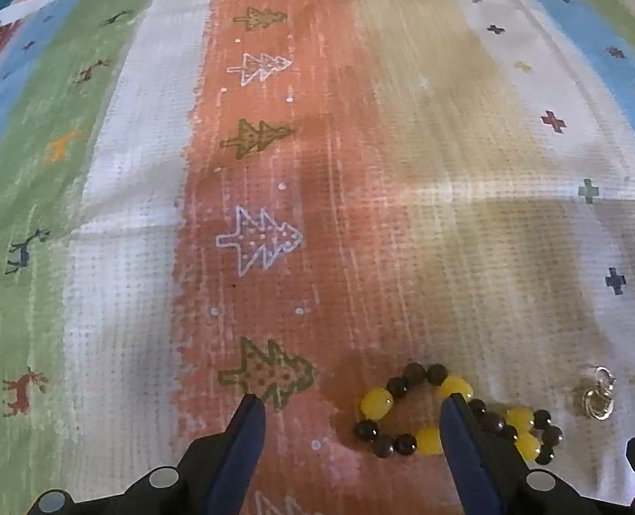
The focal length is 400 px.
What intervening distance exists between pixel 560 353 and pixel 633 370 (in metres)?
0.050

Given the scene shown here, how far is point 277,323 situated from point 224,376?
0.109ft

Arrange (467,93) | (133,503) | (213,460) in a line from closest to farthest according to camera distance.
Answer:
(133,503), (213,460), (467,93)

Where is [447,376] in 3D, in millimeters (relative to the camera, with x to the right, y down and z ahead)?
(56, 51, 161)

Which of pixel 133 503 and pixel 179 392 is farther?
pixel 179 392

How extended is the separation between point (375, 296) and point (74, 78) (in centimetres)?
29.6

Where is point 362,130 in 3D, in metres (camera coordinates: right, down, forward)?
(0.025, -0.074, 0.221)

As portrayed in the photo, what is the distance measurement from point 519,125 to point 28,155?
0.337 meters

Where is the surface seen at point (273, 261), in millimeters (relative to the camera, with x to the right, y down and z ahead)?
(-21, 2, 189)

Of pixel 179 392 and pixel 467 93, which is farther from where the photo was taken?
pixel 467 93

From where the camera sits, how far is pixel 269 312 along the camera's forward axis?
0.178 m

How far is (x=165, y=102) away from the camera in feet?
0.777

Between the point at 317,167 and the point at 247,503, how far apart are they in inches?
6.57

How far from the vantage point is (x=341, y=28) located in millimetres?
268

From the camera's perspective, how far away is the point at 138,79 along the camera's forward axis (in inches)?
9.83

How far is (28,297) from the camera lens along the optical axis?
18.1cm

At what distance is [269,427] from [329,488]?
0.036 metres

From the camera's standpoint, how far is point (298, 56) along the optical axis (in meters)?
0.253

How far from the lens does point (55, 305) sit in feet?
0.585

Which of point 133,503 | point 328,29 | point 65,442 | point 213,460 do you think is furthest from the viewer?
point 328,29

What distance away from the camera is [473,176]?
204mm

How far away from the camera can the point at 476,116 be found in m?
0.225

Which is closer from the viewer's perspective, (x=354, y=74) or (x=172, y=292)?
(x=172, y=292)
